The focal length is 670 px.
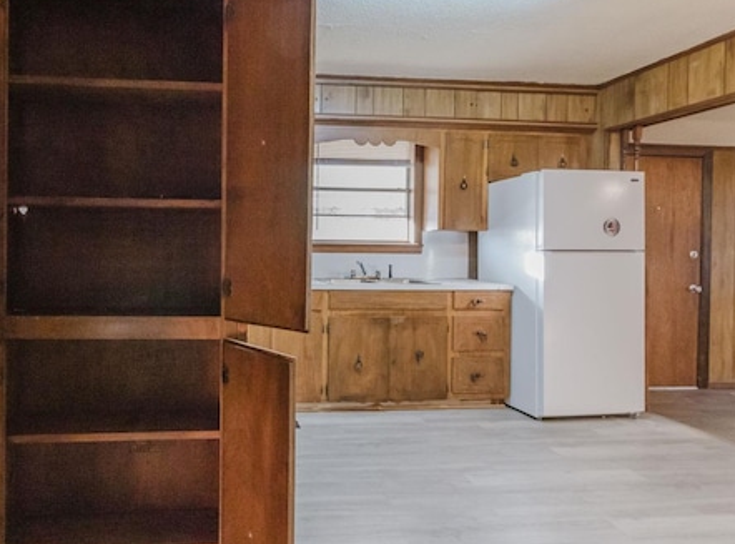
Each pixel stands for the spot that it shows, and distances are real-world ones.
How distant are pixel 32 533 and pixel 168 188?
3.37 ft

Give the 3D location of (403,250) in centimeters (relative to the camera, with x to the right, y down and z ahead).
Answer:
(28, -18, 554)

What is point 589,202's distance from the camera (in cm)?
490

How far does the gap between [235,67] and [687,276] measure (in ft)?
19.1

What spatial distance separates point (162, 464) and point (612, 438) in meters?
3.39

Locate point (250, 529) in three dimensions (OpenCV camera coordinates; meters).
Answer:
(-0.28, 0.61, 1.58)

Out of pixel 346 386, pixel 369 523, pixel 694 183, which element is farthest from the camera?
pixel 694 183

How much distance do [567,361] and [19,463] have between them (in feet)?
12.6

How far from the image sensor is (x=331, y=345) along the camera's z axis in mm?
4888

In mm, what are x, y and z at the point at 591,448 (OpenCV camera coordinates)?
(1358, 1077, 4248)

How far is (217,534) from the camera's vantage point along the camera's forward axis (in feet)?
5.95

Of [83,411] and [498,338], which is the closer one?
[83,411]

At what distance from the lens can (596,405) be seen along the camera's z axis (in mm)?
4960

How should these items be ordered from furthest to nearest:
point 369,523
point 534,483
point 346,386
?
point 346,386 → point 534,483 → point 369,523

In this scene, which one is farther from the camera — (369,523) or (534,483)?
(534,483)

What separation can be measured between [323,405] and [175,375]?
300cm

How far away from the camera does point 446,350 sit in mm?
5089

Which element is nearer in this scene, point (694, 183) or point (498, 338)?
point (498, 338)

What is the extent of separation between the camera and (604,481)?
3.62 metres

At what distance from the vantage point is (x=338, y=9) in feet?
12.0

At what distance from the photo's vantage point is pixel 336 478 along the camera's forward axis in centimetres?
349

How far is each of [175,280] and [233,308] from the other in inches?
16.3

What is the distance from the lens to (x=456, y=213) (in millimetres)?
5434
